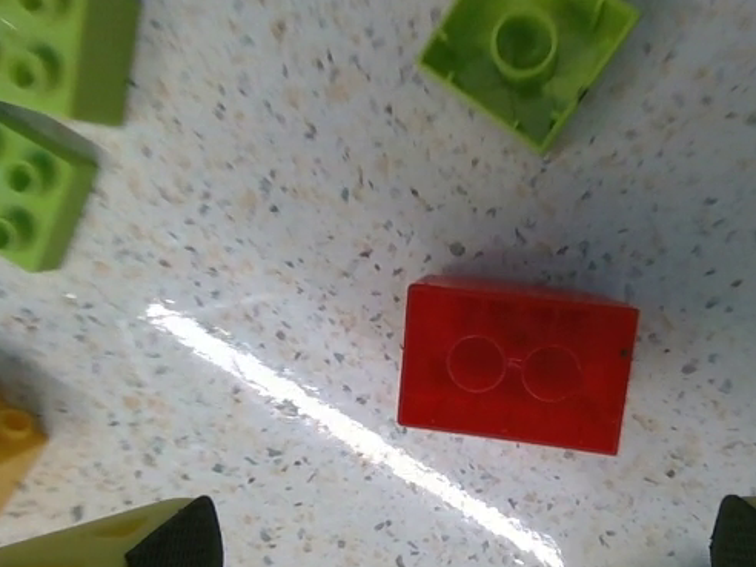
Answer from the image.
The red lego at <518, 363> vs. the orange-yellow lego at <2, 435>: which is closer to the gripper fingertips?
red lego

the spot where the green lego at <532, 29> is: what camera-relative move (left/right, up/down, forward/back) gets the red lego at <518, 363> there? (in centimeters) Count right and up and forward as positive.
[0.2, 6.7, -0.8]

